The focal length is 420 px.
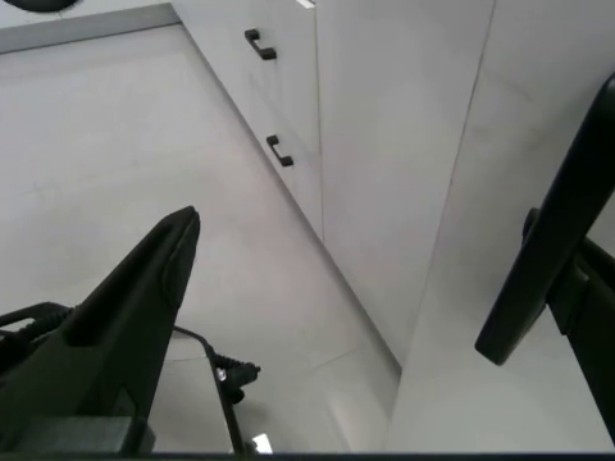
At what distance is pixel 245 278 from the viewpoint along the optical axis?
35.66 inches

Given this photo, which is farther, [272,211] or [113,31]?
[113,31]

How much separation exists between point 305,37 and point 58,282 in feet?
2.500

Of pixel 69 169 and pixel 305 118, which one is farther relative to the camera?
pixel 69 169

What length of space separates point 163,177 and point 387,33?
88.3 cm

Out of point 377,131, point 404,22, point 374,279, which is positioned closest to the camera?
point 404,22

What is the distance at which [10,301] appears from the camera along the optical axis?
36.67 inches

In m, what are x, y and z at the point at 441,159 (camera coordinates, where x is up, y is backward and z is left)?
(0.062, -0.363, -0.118)

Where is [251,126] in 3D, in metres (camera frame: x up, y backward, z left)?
(0.258, -1.053, 0.138)

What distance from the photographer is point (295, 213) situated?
3.311ft

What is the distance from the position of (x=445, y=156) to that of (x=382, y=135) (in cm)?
11.0

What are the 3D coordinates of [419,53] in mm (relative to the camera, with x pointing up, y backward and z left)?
(148, -345, -94)

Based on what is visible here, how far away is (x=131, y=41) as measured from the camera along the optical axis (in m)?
1.694

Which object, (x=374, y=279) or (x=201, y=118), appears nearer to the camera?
(x=374, y=279)

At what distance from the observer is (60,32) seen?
1693 millimetres

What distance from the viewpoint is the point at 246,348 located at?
0.800 metres

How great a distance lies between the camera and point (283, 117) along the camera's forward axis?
774 mm

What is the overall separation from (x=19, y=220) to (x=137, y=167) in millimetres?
309

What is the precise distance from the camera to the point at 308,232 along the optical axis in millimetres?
967

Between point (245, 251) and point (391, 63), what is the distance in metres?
0.636

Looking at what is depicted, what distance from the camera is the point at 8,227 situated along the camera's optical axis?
1089 millimetres

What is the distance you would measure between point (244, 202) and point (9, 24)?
1354 millimetres

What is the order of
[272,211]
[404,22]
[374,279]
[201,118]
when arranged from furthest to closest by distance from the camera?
[201,118]
[272,211]
[374,279]
[404,22]
